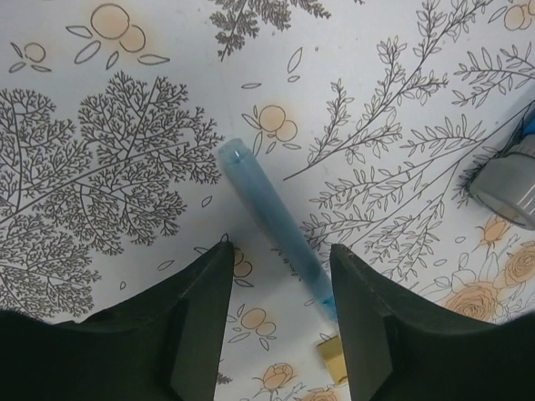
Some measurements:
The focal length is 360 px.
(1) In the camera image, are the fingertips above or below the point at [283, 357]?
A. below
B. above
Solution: B
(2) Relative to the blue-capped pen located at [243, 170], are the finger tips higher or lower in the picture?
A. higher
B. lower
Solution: B
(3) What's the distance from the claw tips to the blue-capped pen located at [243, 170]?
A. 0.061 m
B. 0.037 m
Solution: B
